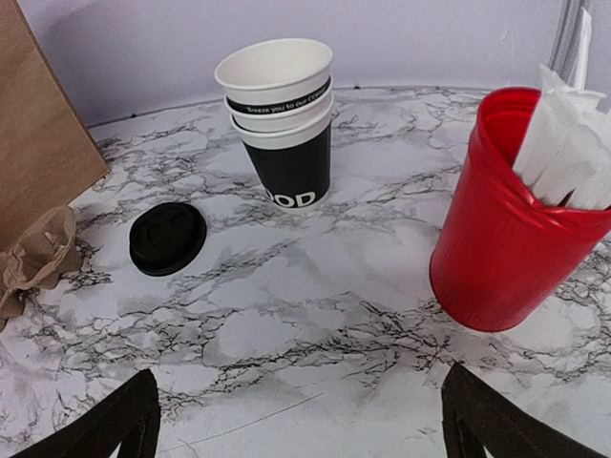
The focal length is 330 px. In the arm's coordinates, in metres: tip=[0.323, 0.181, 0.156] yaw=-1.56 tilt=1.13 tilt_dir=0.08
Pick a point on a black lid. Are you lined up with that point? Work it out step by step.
Black lid: at (168, 234)
Where the gripper would land, going straight down: (330, 424)
Gap right in the picture ~ -0.150 m
Gap up in the picture ~ 0.174 m
Picture right, in the arm's axes = (cos(yaw), sin(yaw)) = (cos(-1.56), sin(-1.56)) = (0.011, -1.000)
Picture up, in the arm's axes = (-sin(yaw), cos(yaw)) = (1.000, 0.011)
Move = gap right * picture right + gap up * picture up = -0.150 * (0.011, -1.000) + 0.174 * (1.000, 0.011) = (0.172, 0.152) m
New position = tip + move = (0.323, 0.181) + (0.172, 0.152) = (0.495, 0.333) m
Length of the move = sqrt(0.172**2 + 0.152**2) = 0.230 m
Lined up (within 0.02 m)? 0.230 >= 0.02, so no
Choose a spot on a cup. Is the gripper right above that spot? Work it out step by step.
Cup: at (265, 75)
Where the gripper would land, going straight down: (330, 424)
Gap right in the picture ~ -0.030 m
Gap up in the picture ~ 0.250 m
Picture right, in the arm's axes = (cos(yaw), sin(yaw)) = (cos(-1.56), sin(-1.56)) = (0.011, -1.000)
Picture up, in the arm's axes = (-sin(yaw), cos(yaw)) = (1.000, 0.011)
Move = gap right * picture right + gap up * picture up = -0.030 * (0.011, -1.000) + 0.250 * (1.000, 0.011) = (0.250, 0.033) m
New position = tip + move = (0.323, 0.181) + (0.250, 0.033) = (0.573, 0.214) m
Length of the move = sqrt(0.250**2 + 0.033**2) = 0.252 m
Lined up (within 0.02 m)? 0.252 >= 0.02, so no
